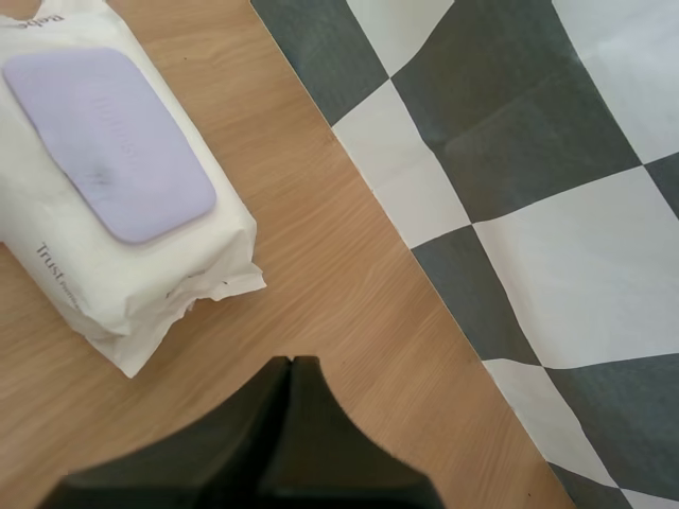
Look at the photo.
[INFO] farther object (the surface at x=219, y=142 | the lid at x=105, y=138): the surface at x=219, y=142
[INFO] depth of the surface at x=524, y=258: 34.8 cm
[INFO] which farther the surface at x=338, y=287 or the surface at x=65, y=390: the surface at x=338, y=287
[INFO] spatial distance the surface at x=219, y=142 to the lid at x=105, y=138: 13.5 cm
[INFO] the surface at x=627, y=19 depth estimate: 22.0 cm
